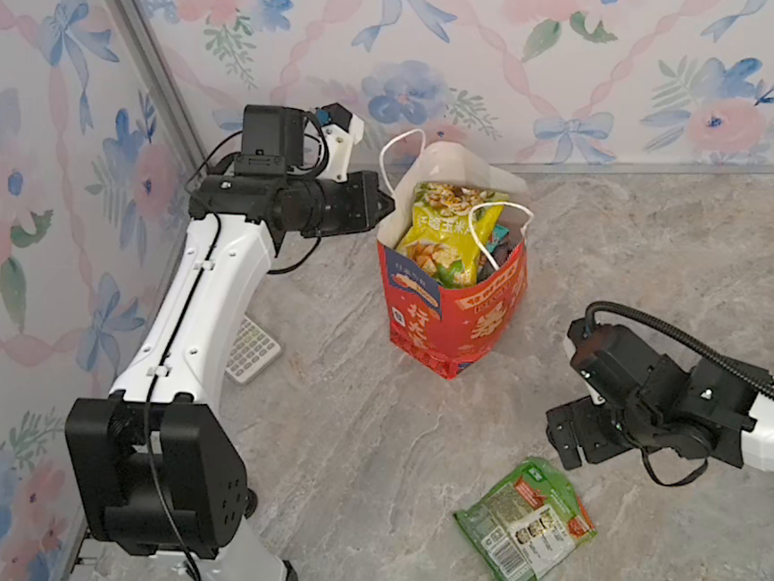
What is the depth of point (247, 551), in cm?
58.4
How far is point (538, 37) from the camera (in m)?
1.066
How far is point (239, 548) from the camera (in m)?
0.568
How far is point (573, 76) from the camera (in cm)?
112.1
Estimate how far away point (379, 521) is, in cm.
84.3
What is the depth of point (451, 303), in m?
0.804
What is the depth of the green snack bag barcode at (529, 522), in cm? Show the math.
Edge pixels: (499, 483), (559, 560)
Physical size: about 11.6 cm
Size in the image = sqrt((559 - 499)^2 + (560 - 483)^2) = 98 px
Focal length: about 670 px
Depth = focal length * physical size / size in the image = 670 * 11.6 / 98 = 79.3 cm
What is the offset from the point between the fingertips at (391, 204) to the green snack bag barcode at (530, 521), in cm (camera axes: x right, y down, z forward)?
17.4, 39.5, -0.8
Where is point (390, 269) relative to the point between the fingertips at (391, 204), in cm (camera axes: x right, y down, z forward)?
-0.1, 8.2, -0.2
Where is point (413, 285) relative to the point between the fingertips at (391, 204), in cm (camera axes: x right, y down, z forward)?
2.9, 10.1, -1.1
